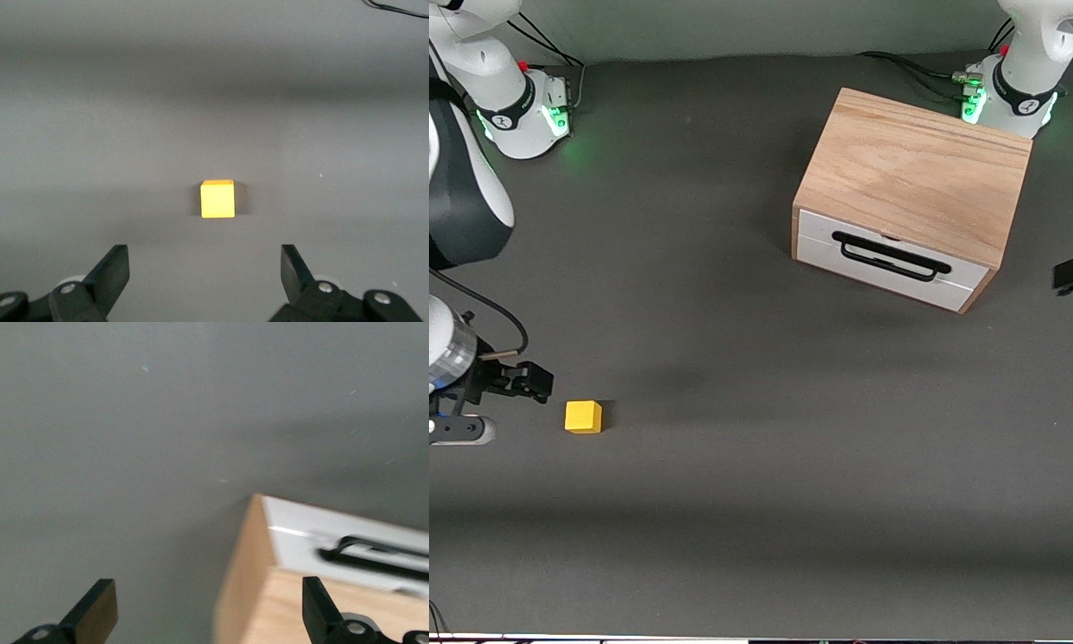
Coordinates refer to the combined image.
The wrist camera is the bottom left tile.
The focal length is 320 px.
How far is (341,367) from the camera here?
439mm

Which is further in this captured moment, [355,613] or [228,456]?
[228,456]

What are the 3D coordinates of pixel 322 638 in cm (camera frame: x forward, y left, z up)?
(11.6, -4.0, -5.7)

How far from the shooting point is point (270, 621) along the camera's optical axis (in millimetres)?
353

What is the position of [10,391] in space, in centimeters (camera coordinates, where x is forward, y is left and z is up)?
(46.9, 29.3, 13.3)

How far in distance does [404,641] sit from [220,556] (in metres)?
0.466

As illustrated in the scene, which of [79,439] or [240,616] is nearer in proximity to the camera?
[240,616]

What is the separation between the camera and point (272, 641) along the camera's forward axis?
1.189 ft

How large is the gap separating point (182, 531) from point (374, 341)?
40.5 centimetres

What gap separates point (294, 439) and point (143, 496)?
255 mm

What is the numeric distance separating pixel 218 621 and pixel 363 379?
45.2 cm

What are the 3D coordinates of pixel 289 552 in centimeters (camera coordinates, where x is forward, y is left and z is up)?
(36.8, -8.7, -8.0)

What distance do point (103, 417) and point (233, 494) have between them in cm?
22.8

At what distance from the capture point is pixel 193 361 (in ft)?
1.459

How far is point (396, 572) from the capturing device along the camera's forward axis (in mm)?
383

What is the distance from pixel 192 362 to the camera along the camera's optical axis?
0.446 m

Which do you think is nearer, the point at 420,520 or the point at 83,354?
the point at 83,354

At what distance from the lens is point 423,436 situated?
1.536 feet

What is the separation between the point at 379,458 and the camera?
1.585 ft

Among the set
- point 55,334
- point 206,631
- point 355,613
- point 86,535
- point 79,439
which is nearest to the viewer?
point 355,613

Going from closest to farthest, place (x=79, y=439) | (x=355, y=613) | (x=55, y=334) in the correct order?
(x=355, y=613), (x=55, y=334), (x=79, y=439)

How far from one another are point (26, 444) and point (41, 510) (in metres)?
0.111

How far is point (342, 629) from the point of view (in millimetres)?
105
